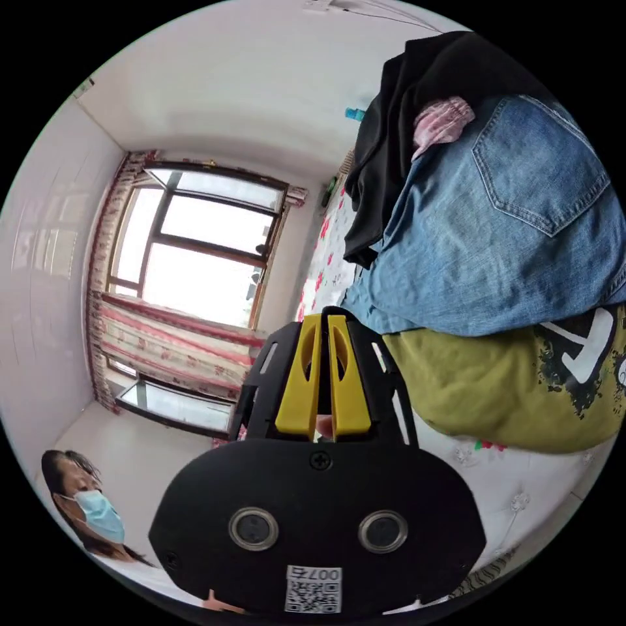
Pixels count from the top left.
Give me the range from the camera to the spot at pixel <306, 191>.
Relative to the camera, the spot at pixel <306, 191> sits at a depth of 148 cm.
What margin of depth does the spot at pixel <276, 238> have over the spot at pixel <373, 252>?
The distance from the camera to the spot at pixel <276, 238> minus the distance to the spot at pixel <373, 252> comes out to 121 cm.
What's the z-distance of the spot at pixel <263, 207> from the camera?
Relative to the camera, the spot at pixel <263, 207> sits at a depth of 171 cm.
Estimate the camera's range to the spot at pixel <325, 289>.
The spot at pixel <325, 289> is at a depth of 110 cm.
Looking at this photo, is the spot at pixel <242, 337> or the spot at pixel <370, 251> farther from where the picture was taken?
Comparing the spot at pixel <242, 337> with the spot at pixel <370, 251>, the object at greater depth is the spot at pixel <242, 337>.
